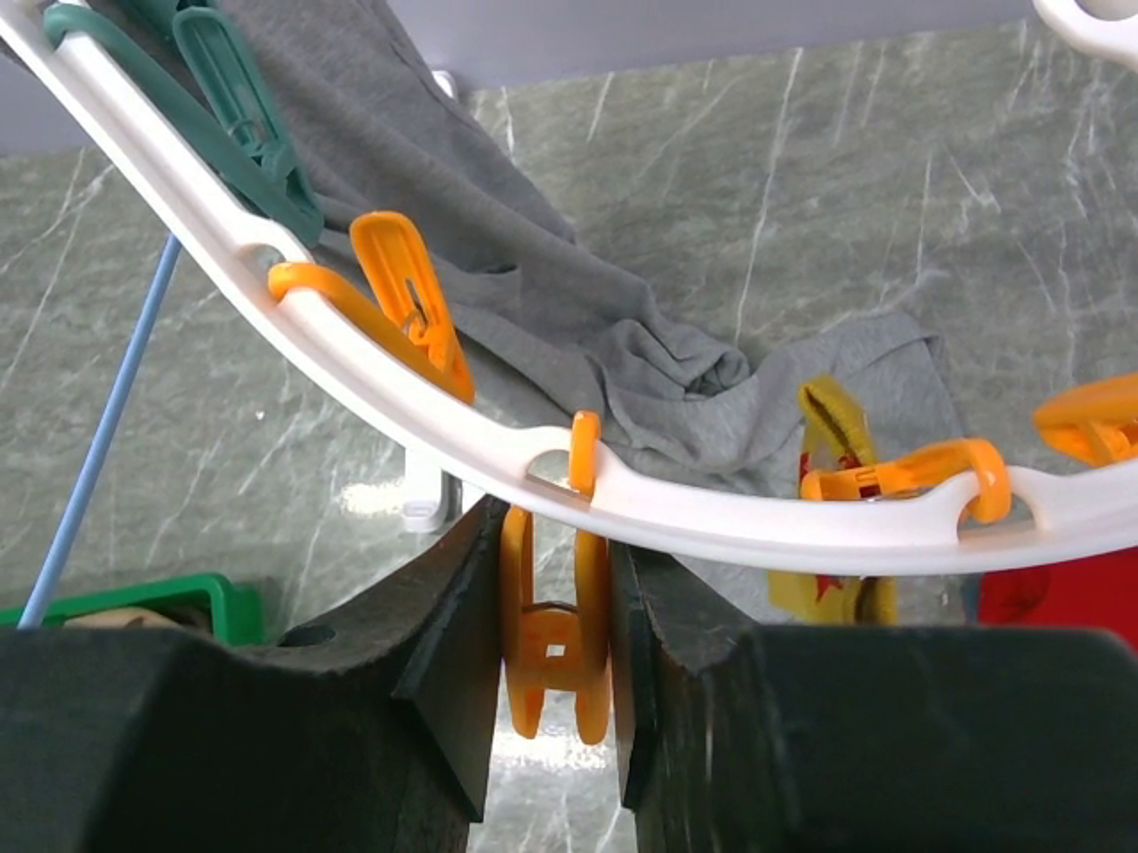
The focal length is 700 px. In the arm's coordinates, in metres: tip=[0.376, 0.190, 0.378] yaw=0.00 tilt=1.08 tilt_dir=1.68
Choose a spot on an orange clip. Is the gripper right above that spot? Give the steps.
Orange clip: pixel (555, 658)
Going straight down, the gripper lands at: (557, 509)
Gap right in the image ≈ 0.005 m
Gap up in the image ≈ -0.027 m
Image right, in the arm's axes = (cos(yaw), sin(yaw)) = (cos(0.00), sin(0.00)) = (1.000, 0.000)
Image up, in the arm's axes = (-sin(yaw), cos(yaw)) = (0.000, 1.000)
Move = gap right × image right + gap up × image up = 0.005 × (1.000, 0.000) + (-0.027) × (0.000, 1.000) = (0.005, -0.027) m
Goal = tip + move = (0.376, 0.190) + (0.005, -0.027) = (0.381, 0.163) m
Distance to move = √(0.005² + (-0.027)²) = 0.027 m
Lined up (within 0.02 m)? 0.027 ≥ 0.02, so no
